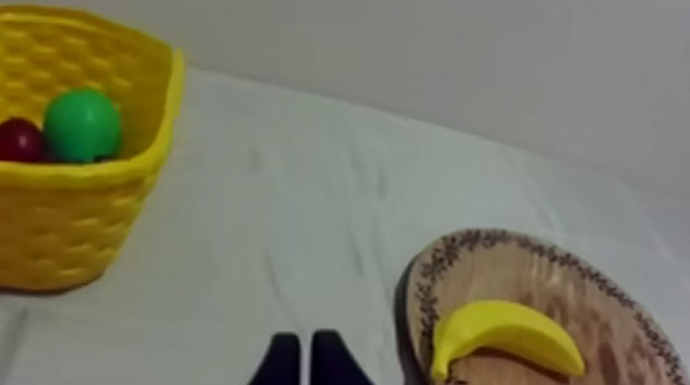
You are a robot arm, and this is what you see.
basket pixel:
(25, 226)
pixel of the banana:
(506, 333)
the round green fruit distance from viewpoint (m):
0.378
